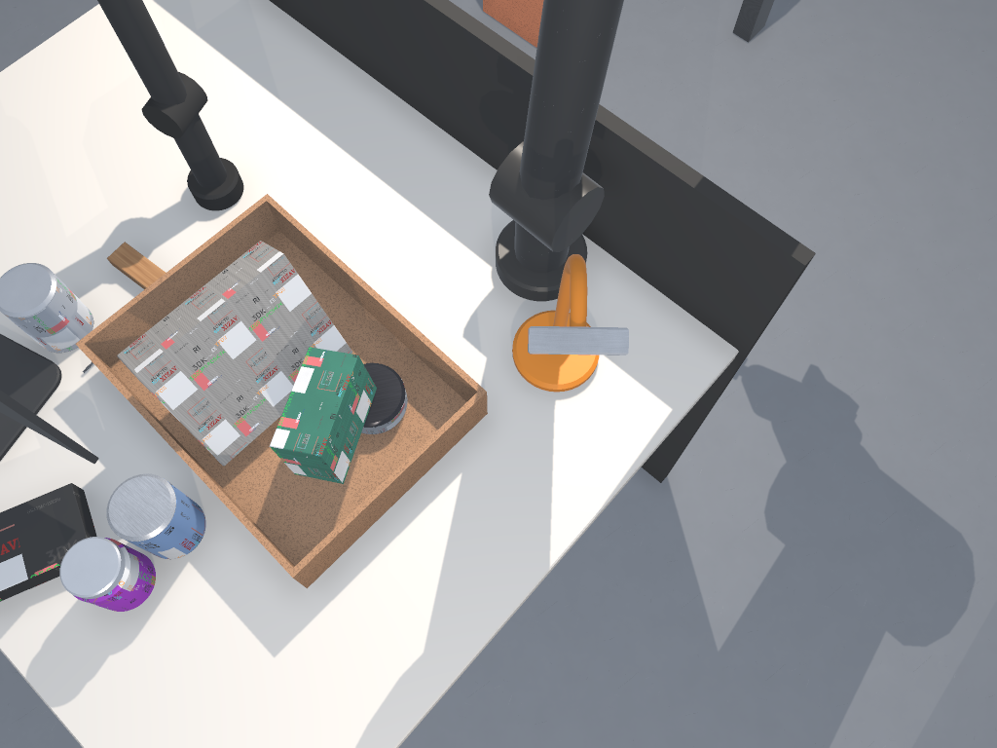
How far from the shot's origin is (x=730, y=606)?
157.1cm

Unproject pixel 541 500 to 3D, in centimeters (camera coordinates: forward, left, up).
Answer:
(102.2, -5.2, -15.2)

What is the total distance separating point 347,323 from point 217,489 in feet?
0.91

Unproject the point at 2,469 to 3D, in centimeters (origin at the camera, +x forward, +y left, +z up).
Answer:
(103.5, 60.7, -11.7)

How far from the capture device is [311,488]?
1024 mm

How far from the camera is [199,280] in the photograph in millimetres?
1104

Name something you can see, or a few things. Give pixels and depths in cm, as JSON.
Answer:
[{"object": "box", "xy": [324, 415], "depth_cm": 92.5}]

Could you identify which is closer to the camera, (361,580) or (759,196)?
(361,580)

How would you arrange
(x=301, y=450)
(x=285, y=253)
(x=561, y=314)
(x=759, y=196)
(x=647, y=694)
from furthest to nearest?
(x=759, y=196)
(x=647, y=694)
(x=285, y=253)
(x=561, y=314)
(x=301, y=450)

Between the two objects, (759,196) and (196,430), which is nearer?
(196,430)

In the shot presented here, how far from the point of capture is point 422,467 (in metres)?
1.00

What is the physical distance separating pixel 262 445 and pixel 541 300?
40.3cm

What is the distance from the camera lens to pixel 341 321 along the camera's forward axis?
1.11 m

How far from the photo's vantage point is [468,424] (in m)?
1.03

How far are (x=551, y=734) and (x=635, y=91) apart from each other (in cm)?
144.7

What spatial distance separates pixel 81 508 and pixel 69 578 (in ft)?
0.41

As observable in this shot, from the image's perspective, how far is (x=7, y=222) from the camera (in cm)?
117.3

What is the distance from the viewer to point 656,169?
0.95 metres
